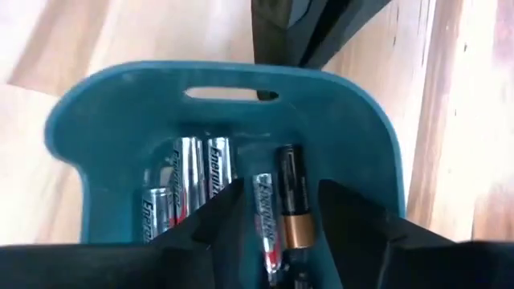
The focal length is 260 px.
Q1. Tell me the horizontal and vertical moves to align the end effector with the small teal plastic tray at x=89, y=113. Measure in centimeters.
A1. left: 6.2 cm; up: 3.7 cm

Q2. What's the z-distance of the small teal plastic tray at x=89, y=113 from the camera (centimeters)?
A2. 7.9 cm

